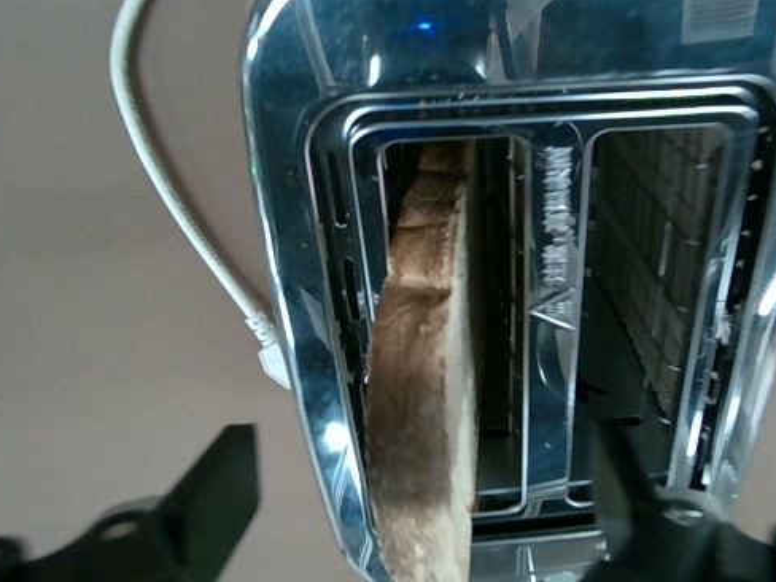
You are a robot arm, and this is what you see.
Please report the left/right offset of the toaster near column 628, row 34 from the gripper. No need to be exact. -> right by 0.05 m
